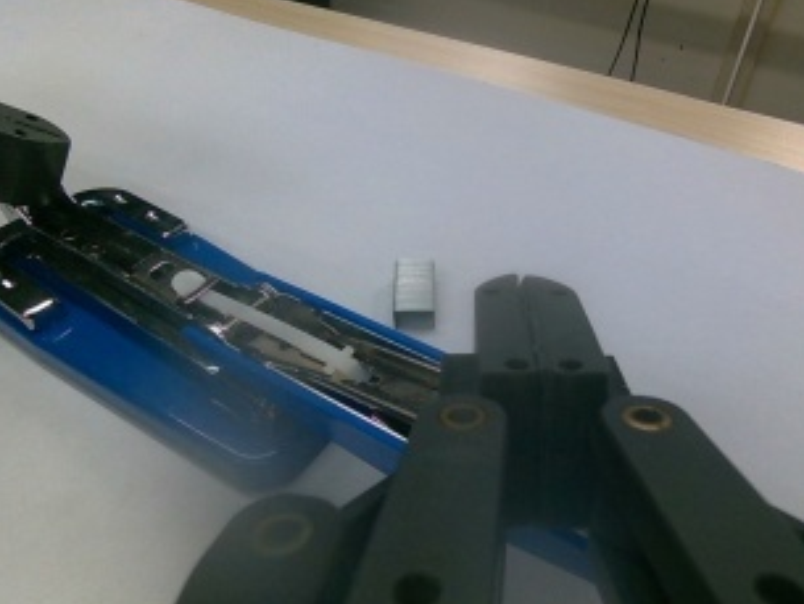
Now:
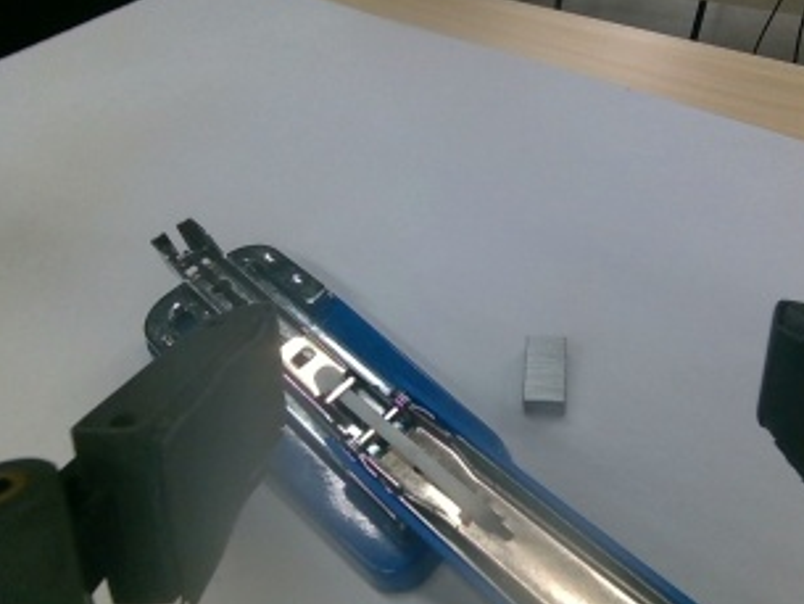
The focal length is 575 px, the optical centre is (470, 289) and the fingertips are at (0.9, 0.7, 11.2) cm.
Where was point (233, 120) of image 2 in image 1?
[79, 93]
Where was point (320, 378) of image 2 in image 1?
[178, 284]
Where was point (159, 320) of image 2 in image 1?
out of view
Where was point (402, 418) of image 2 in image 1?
[266, 306]
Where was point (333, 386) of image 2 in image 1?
[192, 289]
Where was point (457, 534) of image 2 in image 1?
[329, 387]
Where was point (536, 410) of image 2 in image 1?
[407, 321]
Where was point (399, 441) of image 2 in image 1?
[264, 323]
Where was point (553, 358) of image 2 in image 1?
[422, 277]
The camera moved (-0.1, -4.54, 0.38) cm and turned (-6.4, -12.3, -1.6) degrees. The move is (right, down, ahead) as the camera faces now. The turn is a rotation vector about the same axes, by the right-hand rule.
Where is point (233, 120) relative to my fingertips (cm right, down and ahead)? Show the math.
Same point in image 1: (79, 93)
Lens distortion: small
Corrected for the turn = (79, 93) rotated by (6.4, 12.3, 1.6) degrees = (232, 36)
Shift in y = 36 - 120 = -84 px
Pixels from centre = 36 - 289 = -253 px
Depth = (focal length * move down - pixels from centre * move ahead) / shift = (575 * (-4.54) - (-253) * 0.38) / (-84) = (-2610.5 - (-96.14)) / (-84) = -2514.36 / (-84) = 29.9 cm
Right of the camera = (x - centre x) * depth / focal length = (233 - 470) * 29.9 / 575 = -12.3 cm
Down from the camera = (y - centre y) * depth / focal length = (120 - 289) * 29.9 / 575 = -8.8 cm
From the fingertips = (right, down, depth) - fingertips = (-12.3, -8.8, 29.9) - (0.9, 0.7, 11.2) = (-13.2, -9.5, 18.7) cm
If I closed now, would that point be between the fingertips? no
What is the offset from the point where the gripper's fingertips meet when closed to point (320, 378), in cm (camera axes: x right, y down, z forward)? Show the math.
Same point in image 1: (178, 284)
Lens distortion: small
Corrected for the turn = (178, 284) rotated by (6.4, 12.3, 1.6) degrees = (320, 216)
Shift in y = 216 - 378 = -162 px
Pixels from centre = 216 - 289 = -73 px
Depth = (focal length * move down - pixels from centre * move ahead) / shift = (575 * (-4.54) - (-73) * 0.38) / (-162) = (-2610.5 - (-27.74)) / (-162) = -2582.76 / (-162) = 15.9 cm
Right of the camera = (x - centre x) * depth / focal length = (320 - 470) * 15.9 / 575 = -4.1 cm
Down from the camera = (y - centre y) * depth / focal length = (378 - 289) * 15.9 / 575 = 2.5 cm
From the fingertips = (right, down, depth) - fingertips = (-4.1, 2.5, 15.9) - (0.9, 0.7, 11.2) = (-5.0, 1.8, 4.7) cm
If I closed now, would that point be between the fingertips? no
